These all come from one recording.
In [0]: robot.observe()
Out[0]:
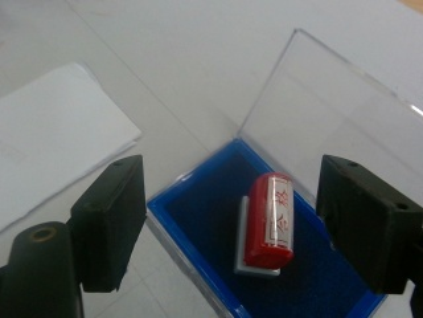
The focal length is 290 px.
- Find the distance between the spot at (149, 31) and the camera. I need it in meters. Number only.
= 0.288
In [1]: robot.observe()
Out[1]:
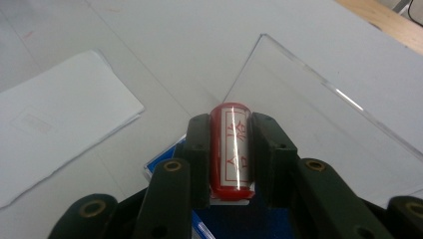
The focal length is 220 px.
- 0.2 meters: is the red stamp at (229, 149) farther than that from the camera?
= Nope.
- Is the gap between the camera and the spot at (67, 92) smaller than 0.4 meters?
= Yep.
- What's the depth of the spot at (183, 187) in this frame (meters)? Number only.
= 0.062
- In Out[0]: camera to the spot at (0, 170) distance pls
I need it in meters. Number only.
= 0.205
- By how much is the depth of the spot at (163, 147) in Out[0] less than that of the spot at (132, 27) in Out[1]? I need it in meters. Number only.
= 0.052
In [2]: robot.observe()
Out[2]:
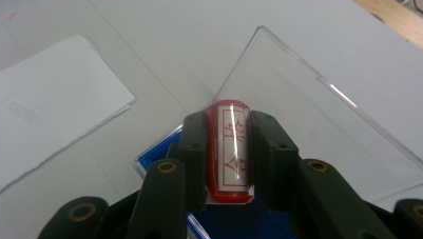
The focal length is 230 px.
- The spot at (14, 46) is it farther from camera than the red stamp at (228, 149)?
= Yep.
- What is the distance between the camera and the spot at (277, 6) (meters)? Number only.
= 0.305
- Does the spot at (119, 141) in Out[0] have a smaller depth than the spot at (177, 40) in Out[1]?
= Yep.
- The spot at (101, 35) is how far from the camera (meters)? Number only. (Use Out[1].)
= 0.265
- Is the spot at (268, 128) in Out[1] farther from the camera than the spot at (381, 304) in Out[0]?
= Nope.
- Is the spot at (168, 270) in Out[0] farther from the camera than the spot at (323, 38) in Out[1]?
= Nope.
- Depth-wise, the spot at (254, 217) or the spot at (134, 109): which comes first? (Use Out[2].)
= spot at (254, 217)
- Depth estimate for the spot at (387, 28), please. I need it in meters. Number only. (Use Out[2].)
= 0.313
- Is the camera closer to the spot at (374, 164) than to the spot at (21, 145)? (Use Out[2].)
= Nope.
